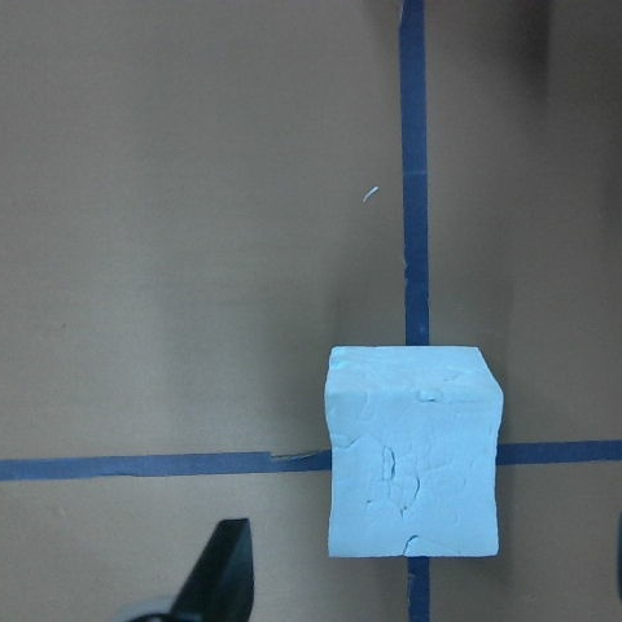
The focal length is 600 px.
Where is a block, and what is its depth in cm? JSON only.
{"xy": [414, 411], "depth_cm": 18.8}
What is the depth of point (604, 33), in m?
0.221
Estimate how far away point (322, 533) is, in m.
0.264
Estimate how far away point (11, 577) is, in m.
0.266
